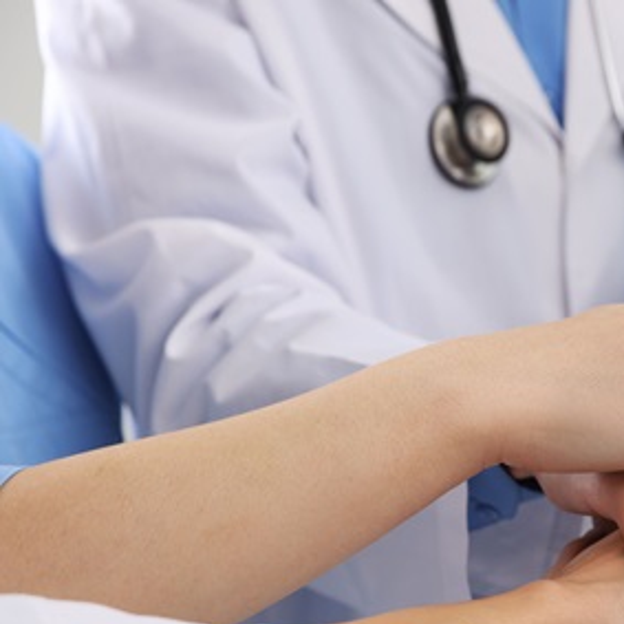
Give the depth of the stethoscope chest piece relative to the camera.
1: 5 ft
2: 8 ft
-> 1
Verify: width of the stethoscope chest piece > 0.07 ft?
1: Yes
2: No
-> 1
